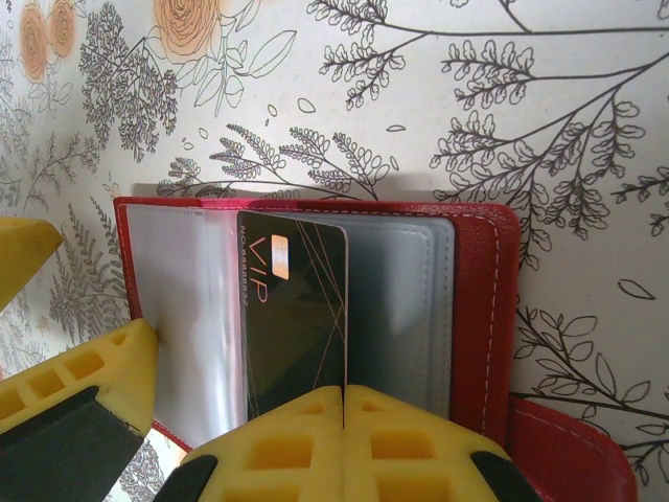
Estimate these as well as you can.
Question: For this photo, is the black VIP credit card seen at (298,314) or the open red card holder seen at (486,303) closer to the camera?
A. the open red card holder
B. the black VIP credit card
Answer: A

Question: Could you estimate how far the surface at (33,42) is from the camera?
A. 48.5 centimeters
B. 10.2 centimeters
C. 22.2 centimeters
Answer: C

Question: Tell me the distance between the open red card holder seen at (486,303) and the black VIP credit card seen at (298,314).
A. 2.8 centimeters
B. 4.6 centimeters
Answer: B

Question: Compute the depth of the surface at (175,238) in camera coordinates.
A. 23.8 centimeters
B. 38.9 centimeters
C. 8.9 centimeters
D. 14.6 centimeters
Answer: D

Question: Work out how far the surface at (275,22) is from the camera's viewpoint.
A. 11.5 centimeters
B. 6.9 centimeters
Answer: A

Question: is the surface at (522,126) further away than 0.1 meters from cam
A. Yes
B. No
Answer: B

